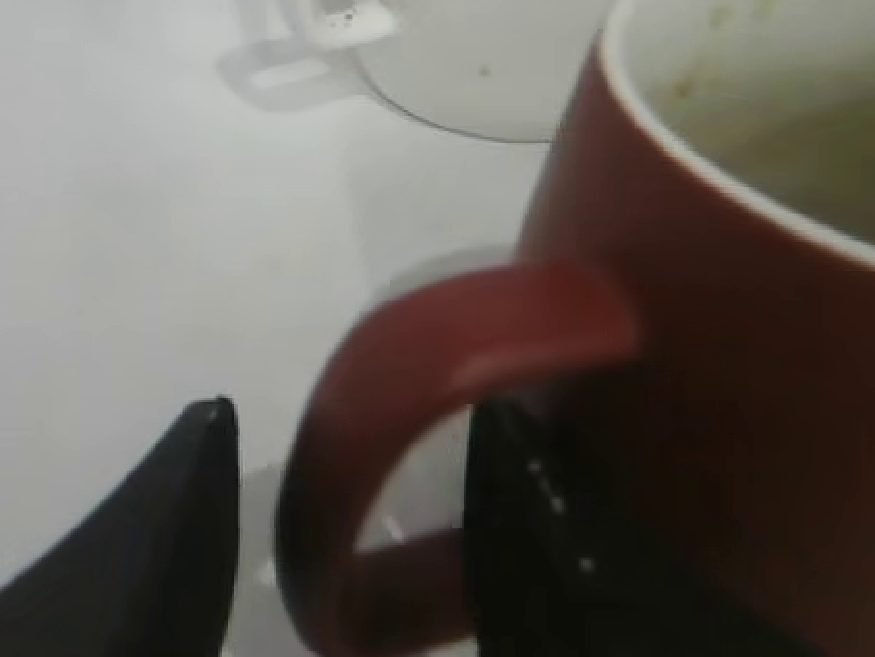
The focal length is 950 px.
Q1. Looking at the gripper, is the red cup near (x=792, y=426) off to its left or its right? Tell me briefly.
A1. Right, that's it.

